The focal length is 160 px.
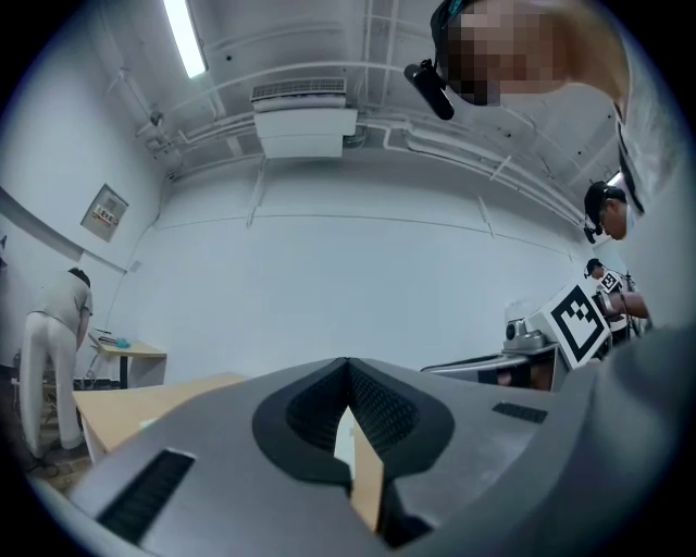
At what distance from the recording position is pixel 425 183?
1.778m

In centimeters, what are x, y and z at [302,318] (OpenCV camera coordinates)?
(-33.4, 30.8, 118.7)

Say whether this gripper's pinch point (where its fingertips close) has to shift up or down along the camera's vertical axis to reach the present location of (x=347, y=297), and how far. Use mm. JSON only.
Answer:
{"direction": "down", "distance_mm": 104}

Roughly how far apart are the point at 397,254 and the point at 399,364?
908 millimetres

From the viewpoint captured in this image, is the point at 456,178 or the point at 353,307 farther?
the point at 456,178

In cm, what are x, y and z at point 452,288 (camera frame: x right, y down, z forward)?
(93.8, 10.4, 131.4)

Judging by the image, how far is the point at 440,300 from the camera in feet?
4.183

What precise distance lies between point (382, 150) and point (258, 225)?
183.0cm

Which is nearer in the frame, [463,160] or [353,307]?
[353,307]

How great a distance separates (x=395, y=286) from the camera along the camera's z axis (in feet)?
4.267

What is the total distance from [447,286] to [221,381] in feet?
6.016

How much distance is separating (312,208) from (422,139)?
134.3 cm

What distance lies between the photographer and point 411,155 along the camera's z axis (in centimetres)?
189.0

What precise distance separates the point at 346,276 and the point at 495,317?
1.477 m

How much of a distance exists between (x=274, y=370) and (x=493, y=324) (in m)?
1.919

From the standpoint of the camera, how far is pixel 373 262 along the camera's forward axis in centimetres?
136.1

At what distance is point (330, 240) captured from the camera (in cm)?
141.6

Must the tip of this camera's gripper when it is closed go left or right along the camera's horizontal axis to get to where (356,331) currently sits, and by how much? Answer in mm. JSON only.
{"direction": "right", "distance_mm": 56}

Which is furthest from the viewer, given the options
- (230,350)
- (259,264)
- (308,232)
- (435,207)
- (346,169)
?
(346,169)

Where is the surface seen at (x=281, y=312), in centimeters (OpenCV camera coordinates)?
(-50.7, 27.3, 119.2)

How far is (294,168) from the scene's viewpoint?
1.816 meters

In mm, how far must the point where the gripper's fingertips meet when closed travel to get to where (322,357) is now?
1134

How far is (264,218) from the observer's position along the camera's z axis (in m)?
1.485

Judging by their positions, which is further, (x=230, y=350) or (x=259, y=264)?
(x=259, y=264)

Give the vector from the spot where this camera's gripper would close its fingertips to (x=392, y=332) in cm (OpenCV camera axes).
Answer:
(32.7, 36.3, 106.7)

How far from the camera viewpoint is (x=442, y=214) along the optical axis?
1599 millimetres

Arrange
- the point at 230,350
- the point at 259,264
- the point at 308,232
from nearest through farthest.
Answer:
the point at 230,350 < the point at 259,264 < the point at 308,232
